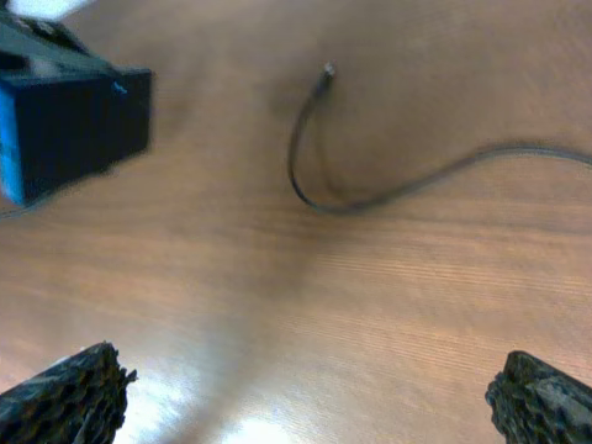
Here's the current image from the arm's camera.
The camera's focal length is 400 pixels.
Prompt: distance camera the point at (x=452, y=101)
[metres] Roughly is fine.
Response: ~0.31 metres

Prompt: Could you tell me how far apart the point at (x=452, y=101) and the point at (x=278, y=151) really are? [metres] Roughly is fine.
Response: ~0.17 metres

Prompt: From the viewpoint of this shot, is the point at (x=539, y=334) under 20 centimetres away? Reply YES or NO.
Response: NO

